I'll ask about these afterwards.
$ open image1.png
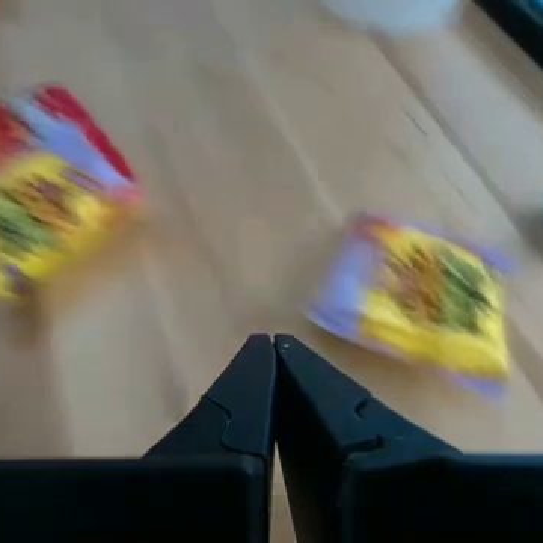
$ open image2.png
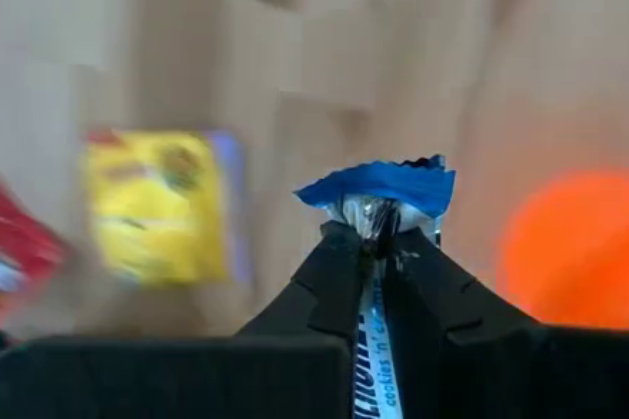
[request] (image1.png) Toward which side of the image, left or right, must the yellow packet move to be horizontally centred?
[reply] left
